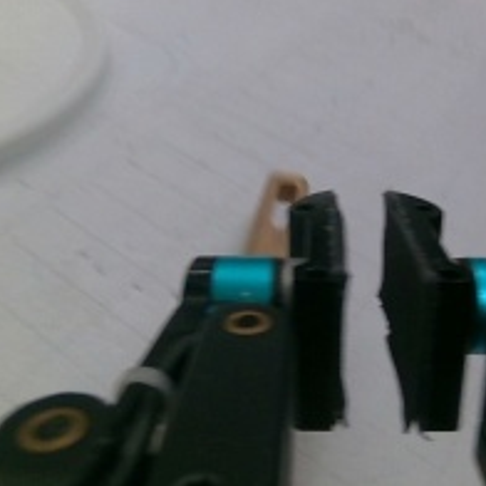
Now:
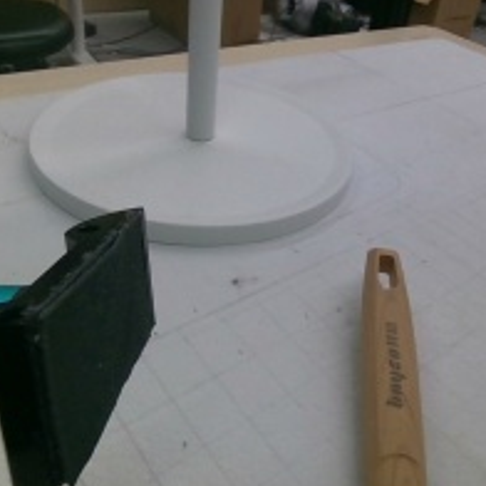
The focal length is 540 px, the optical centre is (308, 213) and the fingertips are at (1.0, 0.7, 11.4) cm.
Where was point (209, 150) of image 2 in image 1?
out of view
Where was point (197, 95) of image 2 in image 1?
out of view
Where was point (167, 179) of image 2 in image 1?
out of view
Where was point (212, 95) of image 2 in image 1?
out of view
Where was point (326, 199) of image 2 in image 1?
[63, 105]
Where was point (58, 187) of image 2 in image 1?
out of view
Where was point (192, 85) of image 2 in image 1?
out of view
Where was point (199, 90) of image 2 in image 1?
out of view
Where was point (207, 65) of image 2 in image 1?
out of view
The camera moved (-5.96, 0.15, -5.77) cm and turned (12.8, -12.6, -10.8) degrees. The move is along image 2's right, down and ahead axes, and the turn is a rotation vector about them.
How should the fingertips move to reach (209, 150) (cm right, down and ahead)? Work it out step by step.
In image 1: out of view, so can't triangulate
Depth ≈ 35.2 cm
Right of the camera = (x − centre x) × depth ÷ focal length = (209 − 308) × 35.2 ÷ 540 = -6.5 cm
Down from the camera = (y − centre y) × depth ÷ focal length = (150 − 213) × 35.2 ÷ 540 = -4.1 cm
Offset = (right, down, depth) − fingertips = (-6.5, -4.1, 35.2) − (1.0, 0.7, 11.4) = (-7.5, -4.8, 23.8) cm
Is that point where the fingertips would close? no
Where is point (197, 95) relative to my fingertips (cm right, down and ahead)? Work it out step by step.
In image 1: out of view, so can't triangulate
Depth ≈ 34.2 cm
Right of the camera = (x − centre x) × depth ÷ focal length = (197 − 308) × 34.2 ÷ 540 = -7.0 cm
Down from the camera = (y − centre y) × depth ÷ focal length = (95 − 213) × 34.2 ÷ 540 = -7.5 cm
Offset = (right, down, depth) − fingertips = (-7.0, -7.5, 34.2) − (1.0, 0.7, 11.4) = (-8.0, -8.2, 22.8) cm
Is that point where the fingertips would close? no
